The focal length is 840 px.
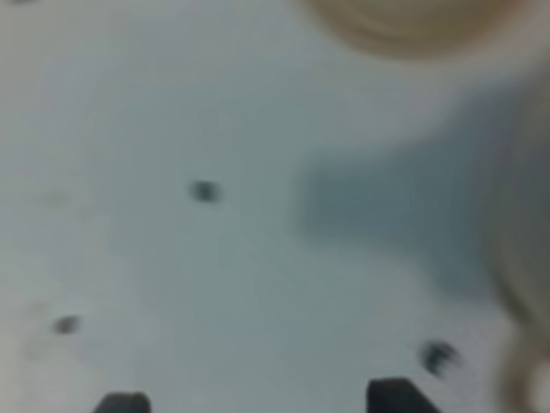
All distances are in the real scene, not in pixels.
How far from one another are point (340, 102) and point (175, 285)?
0.231 feet

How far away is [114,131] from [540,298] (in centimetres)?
12.7

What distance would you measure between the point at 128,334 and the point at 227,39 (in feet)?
0.293

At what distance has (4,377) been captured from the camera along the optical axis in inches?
9.73

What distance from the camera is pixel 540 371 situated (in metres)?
0.241

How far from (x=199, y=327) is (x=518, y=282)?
0.294 ft

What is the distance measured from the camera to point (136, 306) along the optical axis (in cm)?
24.4

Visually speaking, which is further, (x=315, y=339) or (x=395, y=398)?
(x=315, y=339)

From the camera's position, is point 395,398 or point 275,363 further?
point 275,363

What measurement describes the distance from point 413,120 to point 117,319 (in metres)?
0.102

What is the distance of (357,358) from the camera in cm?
24.3

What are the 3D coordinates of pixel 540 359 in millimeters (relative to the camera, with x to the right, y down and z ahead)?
(73, 42, 240)

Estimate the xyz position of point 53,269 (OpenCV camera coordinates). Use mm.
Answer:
(-65, 18, 244)

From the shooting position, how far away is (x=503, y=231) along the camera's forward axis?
23.8 cm

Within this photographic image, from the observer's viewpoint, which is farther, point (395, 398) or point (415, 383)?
point (415, 383)

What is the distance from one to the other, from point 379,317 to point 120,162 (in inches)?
3.40

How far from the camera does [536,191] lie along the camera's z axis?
0.237 meters

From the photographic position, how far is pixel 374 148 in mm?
239

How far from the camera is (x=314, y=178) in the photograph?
240 mm

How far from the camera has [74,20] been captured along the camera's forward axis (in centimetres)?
23.9

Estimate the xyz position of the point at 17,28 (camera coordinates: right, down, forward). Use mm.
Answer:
(-74, -51, 240)
